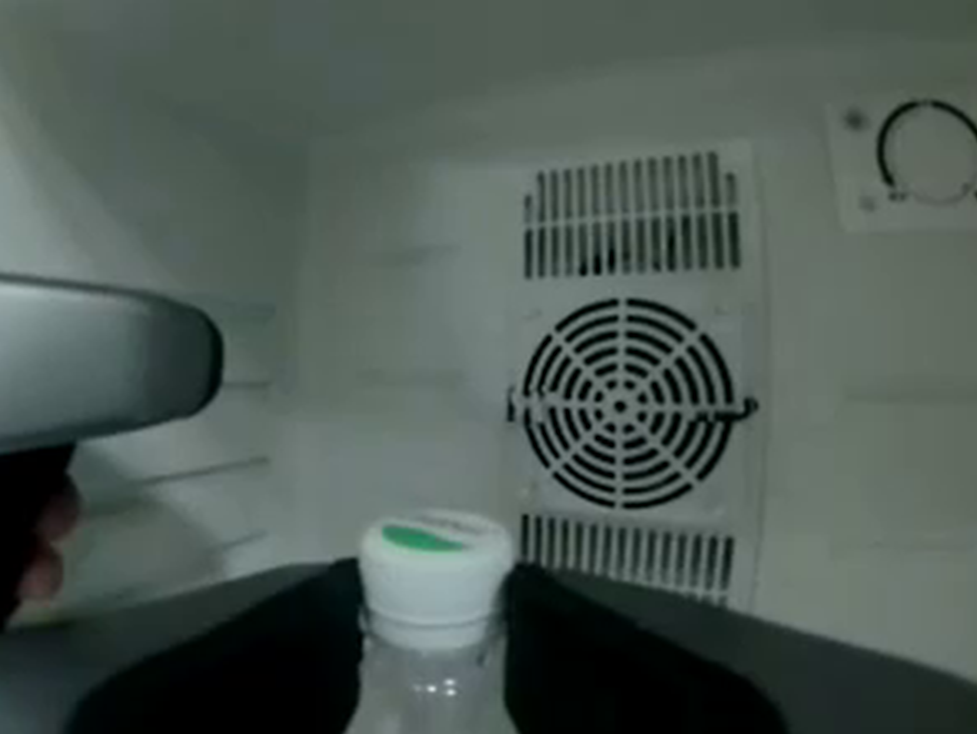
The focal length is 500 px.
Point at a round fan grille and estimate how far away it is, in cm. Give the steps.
Pixel: (629, 406)
Edges: (552, 327), (702, 478)
Span in pixels = √((702 - 552)² + (478 - 327)²) = 213 px
Real span ≈ 8.1 cm
Depth = focal length · real span / span in pixels = 500 · 8.1 / 213 = 19.0 cm
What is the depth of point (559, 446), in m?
0.192
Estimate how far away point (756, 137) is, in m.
0.169
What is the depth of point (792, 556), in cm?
14.8
